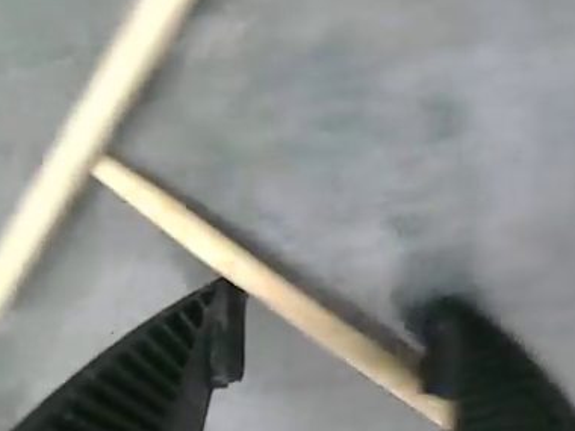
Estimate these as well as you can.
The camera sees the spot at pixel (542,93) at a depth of 9 centimetres.
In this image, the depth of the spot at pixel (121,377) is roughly 10 centimetres.
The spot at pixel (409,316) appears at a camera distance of 12 centimetres.
